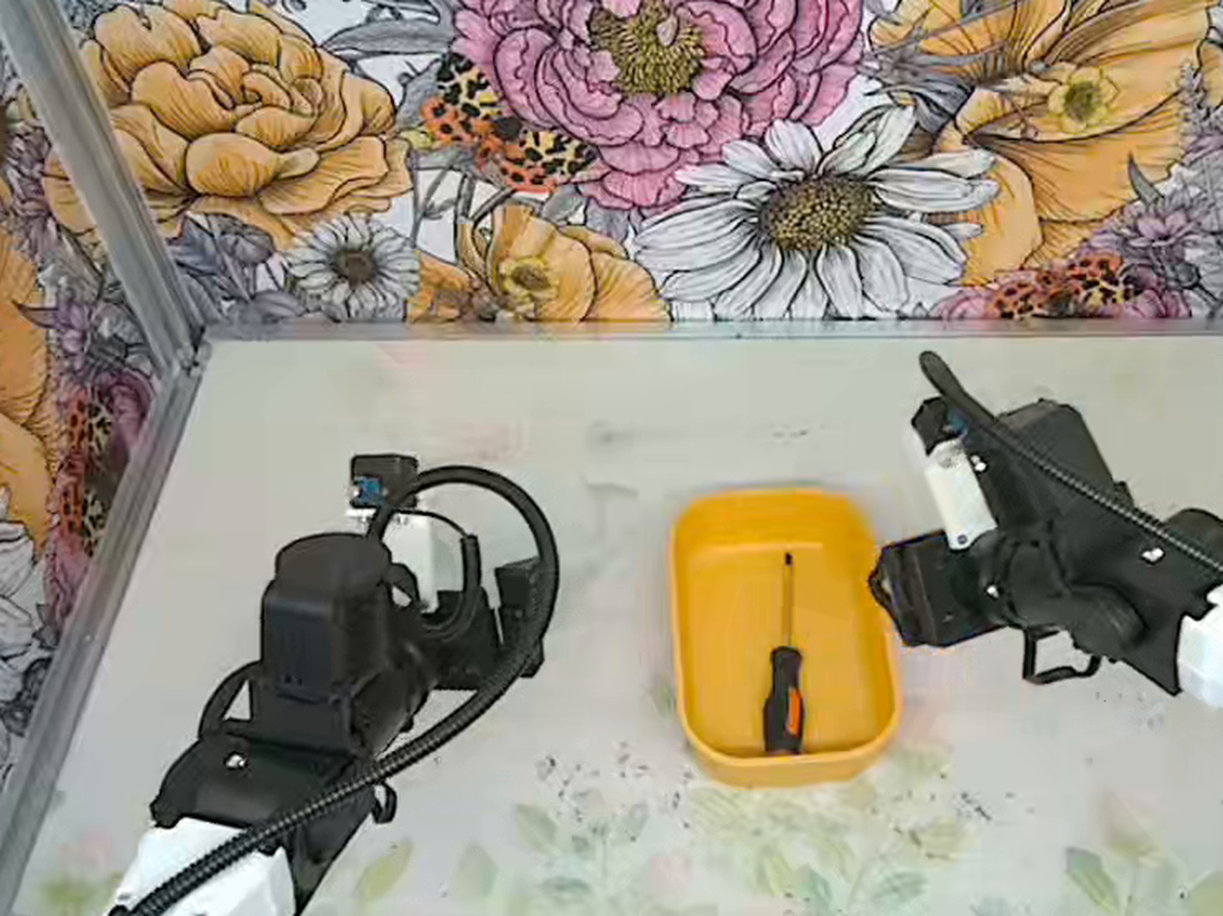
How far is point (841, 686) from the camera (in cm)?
98.5
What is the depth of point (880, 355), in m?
1.235
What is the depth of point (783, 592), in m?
1.036
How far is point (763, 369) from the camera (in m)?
1.217
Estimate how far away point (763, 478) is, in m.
1.131
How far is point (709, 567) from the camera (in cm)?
105.9
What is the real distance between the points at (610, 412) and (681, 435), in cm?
7.4
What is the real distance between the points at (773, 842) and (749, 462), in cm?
36.0
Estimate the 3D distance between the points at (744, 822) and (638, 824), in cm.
7.7
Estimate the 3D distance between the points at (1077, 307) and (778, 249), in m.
0.319
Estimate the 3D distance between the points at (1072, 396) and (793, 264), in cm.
29.6
